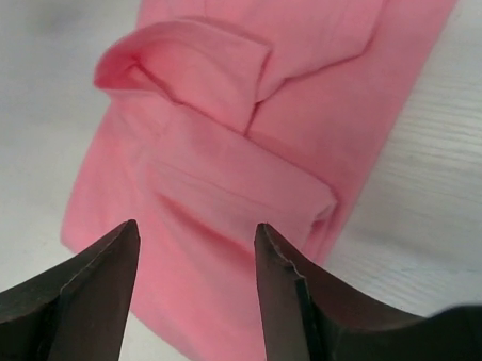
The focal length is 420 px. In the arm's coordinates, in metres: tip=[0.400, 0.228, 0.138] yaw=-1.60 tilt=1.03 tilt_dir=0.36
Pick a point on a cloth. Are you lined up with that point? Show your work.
Cloth: pixel (259, 84)
Where the gripper would land if lowered vertically: (305, 222)
Offset right in the picture ~ -0.026 m
Offset up in the picture ~ 0.083 m
Picture right, in the arm's axes = (cos(yaw), sin(yaw)) = (cos(-1.60), sin(-1.60)) = (-0.029, -1.000)
Picture up, in the arm's axes = (-sin(yaw), cos(yaw)) = (1.000, -0.029)
Move = offset right * picture right + offset up * picture up = -0.026 * (-0.029, -1.000) + 0.083 * (1.000, -0.029) = (0.084, 0.024) m
Target = tip + move = (0.400, 0.228) + (0.084, 0.024) = (0.484, 0.252) m
Length of the move = sqrt(0.084**2 + 0.024**2) = 0.087 m
Lined up (within 0.02 m)? 0.087 >= 0.02, so no
